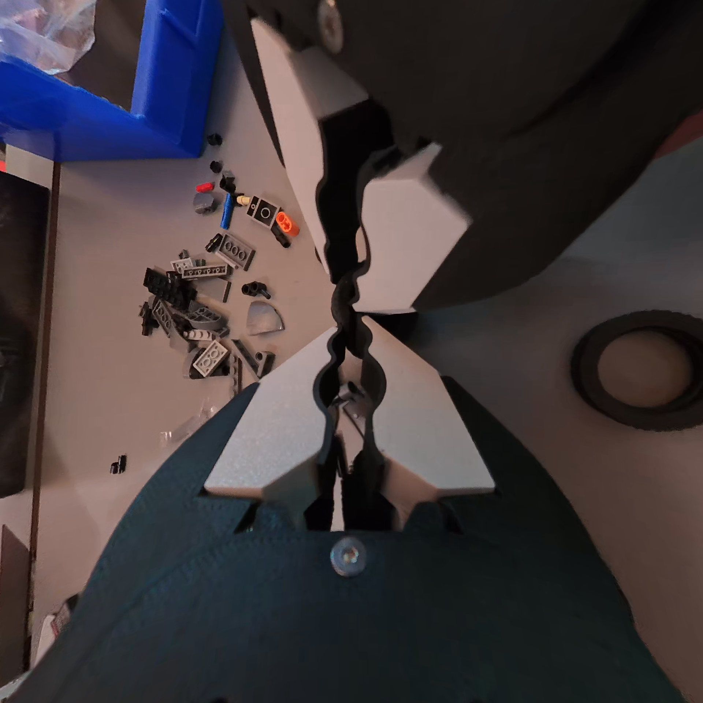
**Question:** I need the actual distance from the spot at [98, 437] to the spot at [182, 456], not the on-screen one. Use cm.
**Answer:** Measured point to point, the spot at [98, 437] and the spot at [182, 456] are 32.1 cm apart.

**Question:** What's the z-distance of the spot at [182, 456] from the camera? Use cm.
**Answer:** In camera coordinates, the spot at [182, 456] has a depth of 7.0 cm.

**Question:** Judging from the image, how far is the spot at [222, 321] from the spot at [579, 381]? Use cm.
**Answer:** The 3D distance between the spot at [222, 321] and the spot at [579, 381] comes to 21.0 cm.

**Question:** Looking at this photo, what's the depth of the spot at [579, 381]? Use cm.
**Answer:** As far as I can tell, the spot at [579, 381] is 11.5 cm from the camera.

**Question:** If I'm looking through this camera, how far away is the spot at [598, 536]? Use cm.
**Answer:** As far as I can tell, the spot at [598, 536] is 12.1 cm from the camera.

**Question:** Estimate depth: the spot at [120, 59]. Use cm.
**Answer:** The depth of the spot at [120, 59] is 20.0 cm.

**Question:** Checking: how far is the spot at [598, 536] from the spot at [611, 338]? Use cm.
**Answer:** The distance separating the spot at [598, 536] and the spot at [611, 338] is roughly 8.2 cm.

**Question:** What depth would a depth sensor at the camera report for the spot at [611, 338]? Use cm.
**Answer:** Seen from the camera, the spot at [611, 338] lies at a depth of 10.8 cm.

